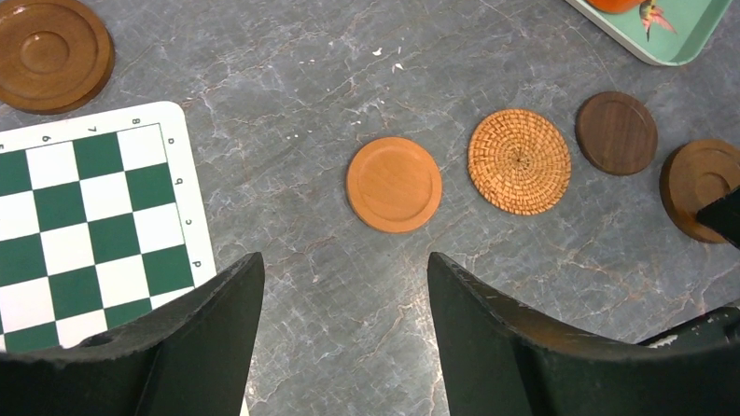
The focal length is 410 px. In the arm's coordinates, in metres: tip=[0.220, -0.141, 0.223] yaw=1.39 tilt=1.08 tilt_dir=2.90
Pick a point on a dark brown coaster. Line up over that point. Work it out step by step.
Dark brown coaster: pixel (615, 125)
Going straight down, the gripper lands at: (319, 282)
Error right in the picture ≈ 0.302 m
Error up in the picture ≈ 0.157 m
Picture right, in the arm's axes = (cos(yaw), sin(yaw)) = (cos(1.39), sin(1.39)) = (0.180, 0.984)
Picture up, in the arm's axes = (-sin(yaw), cos(yaw)) = (-0.984, 0.180)
Move = error right × picture right + error up × picture up = 0.302 × (0.180, 0.984) + 0.157 × (-0.984, 0.180) = (-0.100, 0.325) m
Target = tip + move = (0.220, -0.141) + (-0.100, 0.325) = (0.120, 0.184) m
Distance to move = √((-0.100)² + 0.325²) = 0.340 m
Lined up before moving (within 0.02 m)? 0.340 ≥ 0.02, so no
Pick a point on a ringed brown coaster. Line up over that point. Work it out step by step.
Ringed brown coaster: pixel (518, 153)
Going straight down, the gripper lands at: (319, 282)
Error right in the picture ≈ 0.192 m
Error up in the picture ≈ 0.123 m
Picture right, in the arm's axes = (cos(yaw), sin(yaw)) = (cos(1.39), sin(1.39)) = (0.180, 0.984)
Picture up, in the arm's axes = (-sin(yaw), cos(yaw)) = (-0.984, 0.180)
Move = error right × picture right + error up × picture up = 0.192 × (0.180, 0.984) + 0.123 × (-0.984, 0.180) = (-0.086, 0.211) m
Target = tip + move = (0.220, -0.141) + (-0.086, 0.211) = (0.134, 0.070) m
Distance to move = √((-0.086)² + 0.211²) = 0.228 m
Lined up before moving (within 0.02 m)? 0.228 ≥ 0.02, so no
